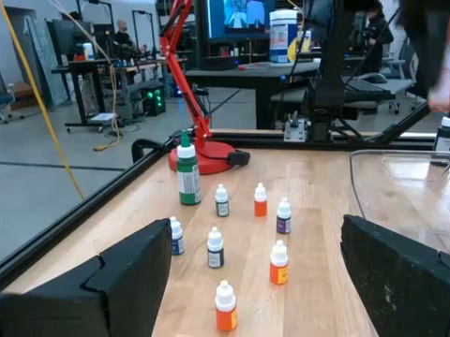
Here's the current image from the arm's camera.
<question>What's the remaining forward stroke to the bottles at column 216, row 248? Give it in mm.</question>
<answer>Estimated 193 millimeters.</answer>
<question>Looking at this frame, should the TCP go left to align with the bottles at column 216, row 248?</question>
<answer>Yes.</answer>
